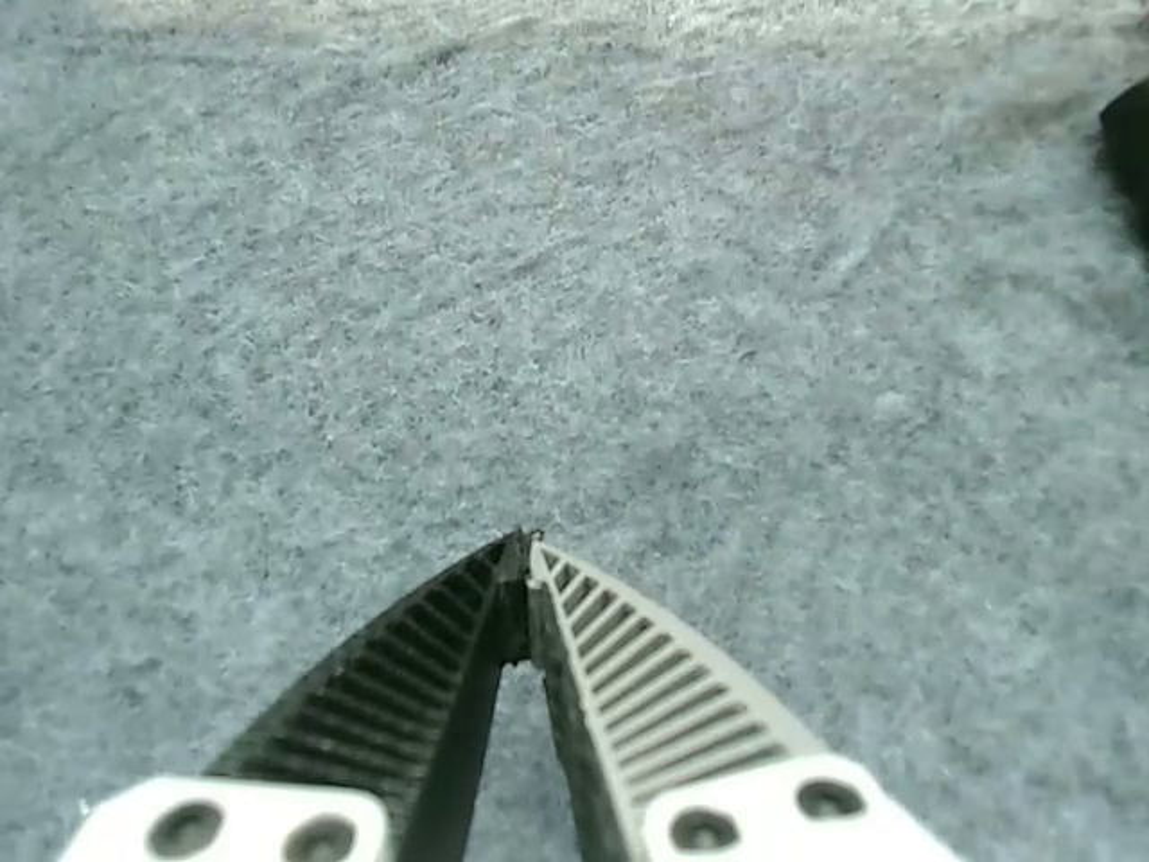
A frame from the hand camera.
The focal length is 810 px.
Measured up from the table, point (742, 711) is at 4.7 cm.
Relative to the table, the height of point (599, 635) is 3.5 cm.
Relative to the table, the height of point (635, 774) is 5.6 cm.
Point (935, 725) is 0.0 cm above the table.
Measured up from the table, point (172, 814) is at 7.1 cm.
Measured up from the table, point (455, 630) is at 3.6 cm.
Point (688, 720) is 4.9 cm above the table.
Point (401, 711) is 5.1 cm above the table.
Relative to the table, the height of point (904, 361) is 0.0 cm.
